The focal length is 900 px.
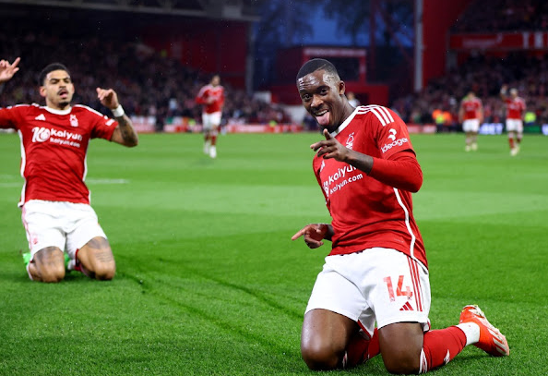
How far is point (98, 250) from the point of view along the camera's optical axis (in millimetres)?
7865

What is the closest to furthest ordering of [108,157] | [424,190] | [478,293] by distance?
1. [478,293]
2. [424,190]
3. [108,157]

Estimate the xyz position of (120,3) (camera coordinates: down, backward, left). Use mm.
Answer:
(-10623, -51535, 8844)

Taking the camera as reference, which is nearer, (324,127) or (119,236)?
(324,127)

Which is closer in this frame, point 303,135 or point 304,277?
point 304,277

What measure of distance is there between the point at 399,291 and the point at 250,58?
2239 inches

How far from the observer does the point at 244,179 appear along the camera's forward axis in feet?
60.8

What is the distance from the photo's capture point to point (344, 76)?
214 feet

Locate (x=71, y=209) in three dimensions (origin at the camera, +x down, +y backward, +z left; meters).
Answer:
(0.19, -8.24, 1.85)

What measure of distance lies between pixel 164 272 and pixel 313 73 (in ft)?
11.9

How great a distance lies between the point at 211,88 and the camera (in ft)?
89.8

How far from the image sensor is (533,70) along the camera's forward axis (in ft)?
196

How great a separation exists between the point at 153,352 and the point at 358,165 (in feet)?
5.68

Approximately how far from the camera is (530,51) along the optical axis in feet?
203

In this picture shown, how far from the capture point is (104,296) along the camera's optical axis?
707 centimetres

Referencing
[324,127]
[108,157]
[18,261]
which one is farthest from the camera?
[108,157]

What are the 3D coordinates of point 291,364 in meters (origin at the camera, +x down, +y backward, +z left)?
(0.99, -5.06, -0.10)

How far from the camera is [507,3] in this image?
200 feet

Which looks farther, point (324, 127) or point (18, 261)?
point (18, 261)

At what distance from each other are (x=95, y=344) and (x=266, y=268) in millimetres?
2952

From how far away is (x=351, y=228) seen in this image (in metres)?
5.23

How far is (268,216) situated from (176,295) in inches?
207

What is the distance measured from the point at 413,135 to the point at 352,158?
4842cm
